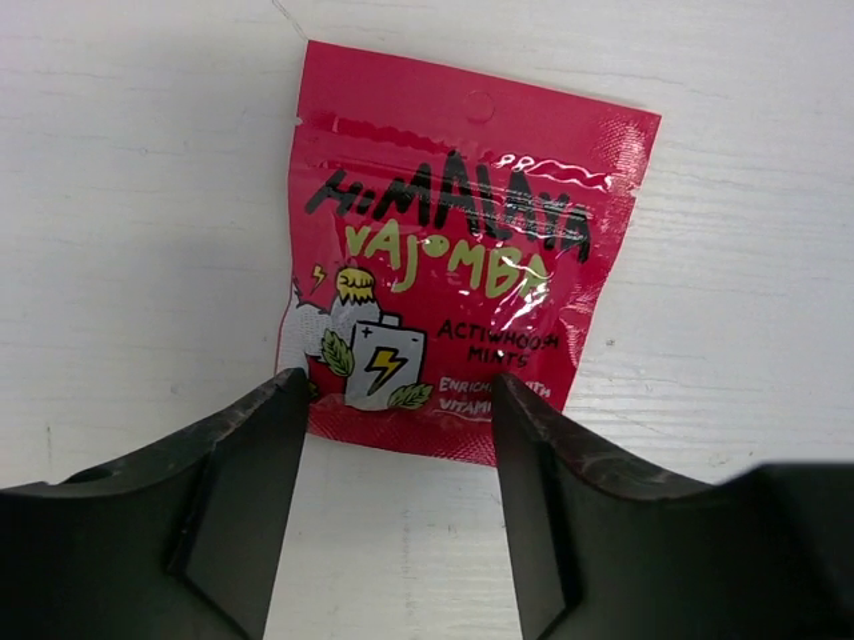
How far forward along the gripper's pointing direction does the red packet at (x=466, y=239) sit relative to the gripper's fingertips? Around 0.011 m to go.
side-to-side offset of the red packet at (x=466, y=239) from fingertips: Maybe 0.017 m right.
